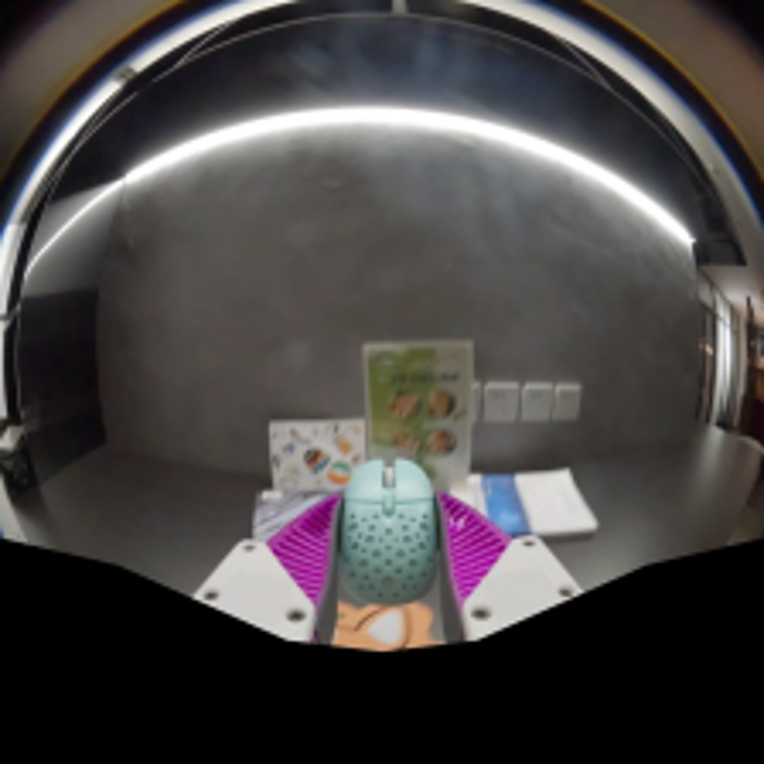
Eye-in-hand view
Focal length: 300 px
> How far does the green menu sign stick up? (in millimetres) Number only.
311
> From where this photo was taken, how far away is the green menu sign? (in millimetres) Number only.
580
